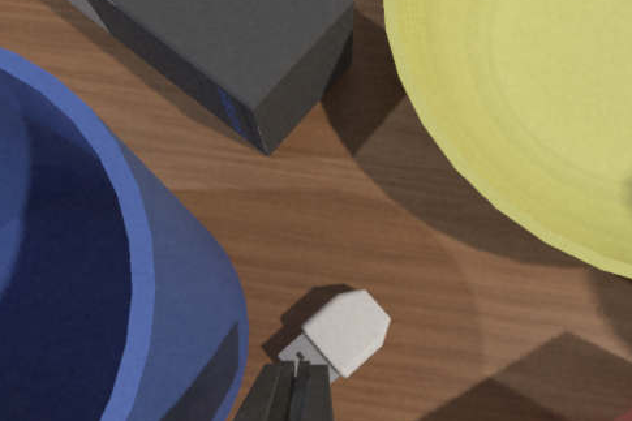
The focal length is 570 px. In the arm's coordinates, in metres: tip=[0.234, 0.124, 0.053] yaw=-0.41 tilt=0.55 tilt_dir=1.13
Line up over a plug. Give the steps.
Plug: pixel (340, 334)
Where the gripper would land: (308, 384)
Gap right in the picture ≈ 0.009 m
Gap up in the picture ≈ 0.013 m
Picture right, in the arm's axes = (cos(yaw), sin(yaw)) = (cos(-0.41), sin(-0.41)) = (0.917, -0.399)
Picture up, in the arm's axes = (-sin(yaw), cos(yaw)) = (0.399, 0.917)
Move = gap right * picture right + gap up * picture up = 0.009 * (0.917, -0.399) + 0.013 * (0.399, 0.917) = (0.013, 0.008) m
New position = tip + move = (0.234, 0.124) + (0.013, 0.008) = (0.247, 0.132) m
Length of the move = sqrt(0.013^2 + 0.008^2) = 0.015 m
Lined up already (within 0.02 m)? 0.015 < 0.02, so yes
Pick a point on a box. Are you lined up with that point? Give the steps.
Box: pixel (200, 5)
Where the gripper would land: (308, 384)
Gap right in the picture ≈ -0.027 m
Gap up in the picture ≈ 0.090 m
Picture right, in the arm's axes = (cos(yaw), sin(yaw)) = (cos(-0.41), sin(-0.41)) = (0.917, -0.399)
Picture up, in the arm's axes = (-sin(yaw), cos(yaw)) = (0.399, 0.917)
Move = gap right * picture right + gap up * picture up = -0.027 * (0.917, -0.399) + 0.090 * (0.399, 0.917) = (0.011, 0.093) m
New position = tip + move = (0.234, 0.124) + (0.011, 0.093) = (0.245, 0.217) m
Length of the move = sqrt(0.011^2 + 0.093^2) = 0.094 m
Lined up (within 0.02 m)? 0.094 >= 0.02, so no
